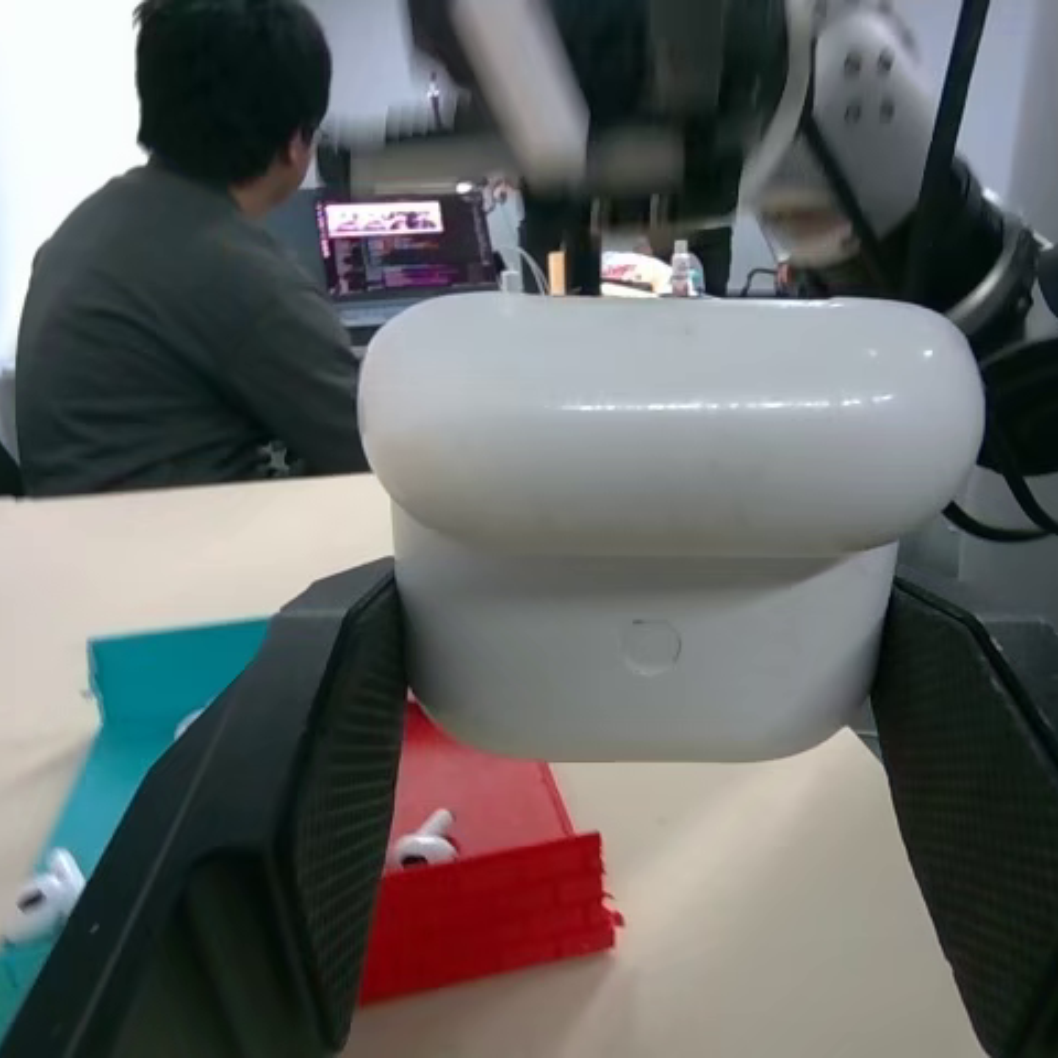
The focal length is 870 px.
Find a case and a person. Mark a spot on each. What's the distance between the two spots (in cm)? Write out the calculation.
Case: at (646, 532), depth ≈ 7.6 cm
Person: at (208, 289), depth ≈ 85.9 cm
Difference across the image ≈ 44.6 cm
Depth difference = 85.9 − 7.6 = 78.3 cm
Total distance = √(difference across the image² + depth difference²) = √(44.6² + 78.3²) = 90.1 cm
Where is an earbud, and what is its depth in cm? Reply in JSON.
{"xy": [49, 889], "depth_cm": 22.6}
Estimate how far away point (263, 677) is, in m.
0.07
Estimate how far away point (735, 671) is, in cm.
8.6
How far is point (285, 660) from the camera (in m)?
0.07
